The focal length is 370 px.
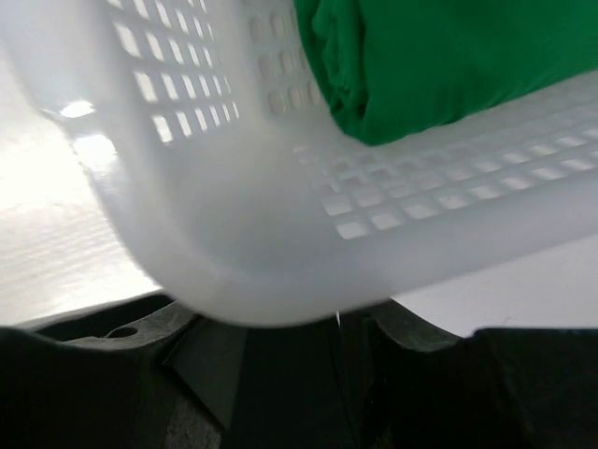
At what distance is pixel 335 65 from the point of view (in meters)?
0.149

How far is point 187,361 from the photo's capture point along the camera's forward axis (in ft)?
0.242

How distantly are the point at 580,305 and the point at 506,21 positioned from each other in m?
0.194

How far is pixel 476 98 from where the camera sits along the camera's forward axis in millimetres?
142

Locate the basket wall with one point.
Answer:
(234, 187)

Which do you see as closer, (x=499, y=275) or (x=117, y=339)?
(x=117, y=339)

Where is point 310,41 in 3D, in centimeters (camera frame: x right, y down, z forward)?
(0.2, -7.5, 15.3)

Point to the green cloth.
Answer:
(420, 65)

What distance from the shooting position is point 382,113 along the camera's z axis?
13.9cm

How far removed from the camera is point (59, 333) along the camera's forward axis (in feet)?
0.625

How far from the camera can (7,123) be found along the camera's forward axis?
15.8 cm

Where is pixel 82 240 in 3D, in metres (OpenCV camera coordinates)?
(-0.109, 0.009, 0.178)

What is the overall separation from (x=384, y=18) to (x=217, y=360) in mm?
123

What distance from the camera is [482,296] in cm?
22.2

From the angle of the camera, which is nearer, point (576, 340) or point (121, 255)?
point (576, 340)

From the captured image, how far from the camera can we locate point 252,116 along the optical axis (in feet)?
0.552

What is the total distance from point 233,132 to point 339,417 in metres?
0.187

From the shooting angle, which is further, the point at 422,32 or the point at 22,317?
the point at 22,317
